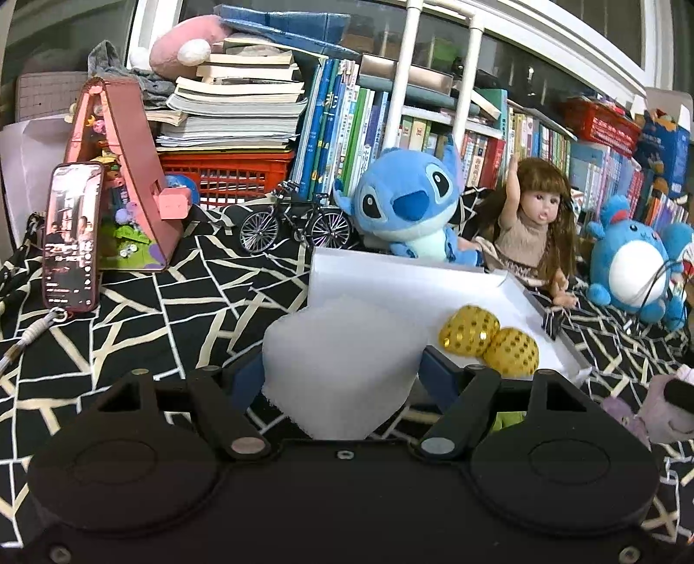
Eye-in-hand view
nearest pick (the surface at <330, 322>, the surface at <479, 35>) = The surface at <330, 322>.
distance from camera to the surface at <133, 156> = 30.9 centimetres.
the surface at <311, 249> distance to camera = 49.4 centimetres.
